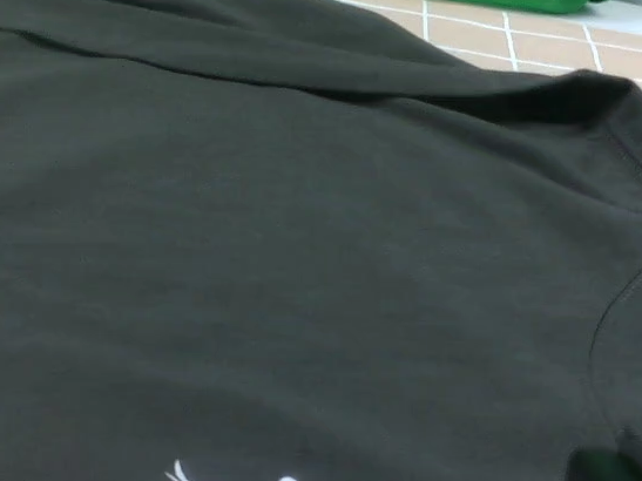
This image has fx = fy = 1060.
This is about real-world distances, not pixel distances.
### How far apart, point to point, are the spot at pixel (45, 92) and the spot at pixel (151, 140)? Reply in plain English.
Straight-line distance, the spot at pixel (45, 92) to the spot at pixel (151, 140): 5.6 cm.

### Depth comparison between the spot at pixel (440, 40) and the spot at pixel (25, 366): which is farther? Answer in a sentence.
Between the spot at pixel (440, 40) and the spot at pixel (25, 366), the more distant from the lens is the spot at pixel (440, 40).

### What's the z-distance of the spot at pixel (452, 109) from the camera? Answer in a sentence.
The spot at pixel (452, 109) lies at roughly 51.3 cm from the camera.

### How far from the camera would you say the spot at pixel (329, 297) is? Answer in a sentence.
The distance from the camera to the spot at pixel (329, 297) comes out to 38.5 cm.

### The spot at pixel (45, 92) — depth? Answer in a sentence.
The camera sees the spot at pixel (45, 92) at a depth of 46.9 cm.

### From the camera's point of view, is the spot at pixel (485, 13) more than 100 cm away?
no

